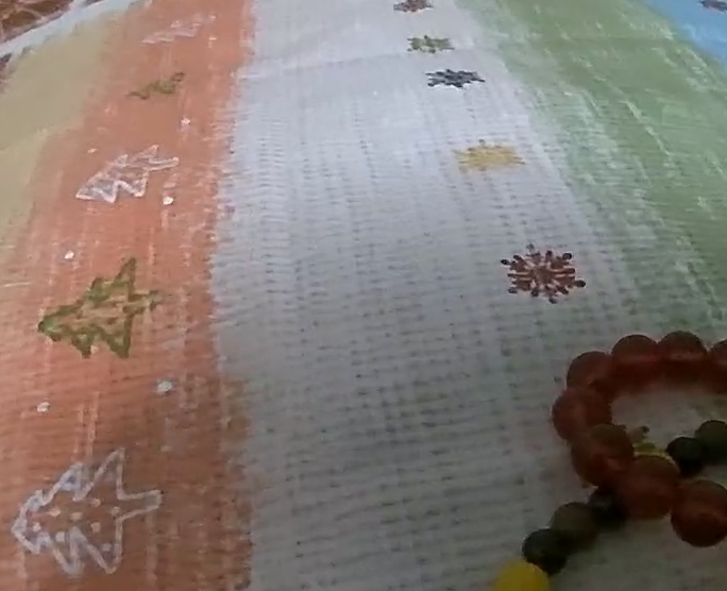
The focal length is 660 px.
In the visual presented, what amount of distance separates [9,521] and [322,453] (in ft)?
0.289

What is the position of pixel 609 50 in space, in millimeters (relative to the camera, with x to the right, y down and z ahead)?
(109, -126, 291)

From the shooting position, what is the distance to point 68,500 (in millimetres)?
148

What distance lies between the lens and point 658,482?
0.393ft

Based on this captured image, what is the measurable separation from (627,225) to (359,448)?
0.362ft

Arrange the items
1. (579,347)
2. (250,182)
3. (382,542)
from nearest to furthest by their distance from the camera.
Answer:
(382,542)
(579,347)
(250,182)

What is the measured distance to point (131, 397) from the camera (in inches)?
6.65

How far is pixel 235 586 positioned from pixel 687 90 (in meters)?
0.265

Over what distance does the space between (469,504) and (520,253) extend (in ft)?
0.269

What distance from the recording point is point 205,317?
0.185 metres

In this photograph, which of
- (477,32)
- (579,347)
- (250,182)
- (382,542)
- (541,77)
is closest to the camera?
(382,542)

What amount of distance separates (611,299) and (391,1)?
25.7 cm

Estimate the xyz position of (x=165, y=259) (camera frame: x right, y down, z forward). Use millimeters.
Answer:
(-65, -14, 206)

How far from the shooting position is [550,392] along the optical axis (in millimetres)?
151

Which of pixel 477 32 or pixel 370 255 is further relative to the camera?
pixel 477 32

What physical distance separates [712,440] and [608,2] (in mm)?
304

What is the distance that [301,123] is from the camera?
25.4 centimetres

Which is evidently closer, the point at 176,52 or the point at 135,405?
the point at 135,405

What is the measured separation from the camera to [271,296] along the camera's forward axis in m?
0.187

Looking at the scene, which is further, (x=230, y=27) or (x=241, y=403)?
(x=230, y=27)

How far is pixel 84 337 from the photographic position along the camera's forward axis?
0.618ft

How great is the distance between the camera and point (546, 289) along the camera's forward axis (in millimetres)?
176

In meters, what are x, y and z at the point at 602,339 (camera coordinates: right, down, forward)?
(0.061, 0.011, 0.161)
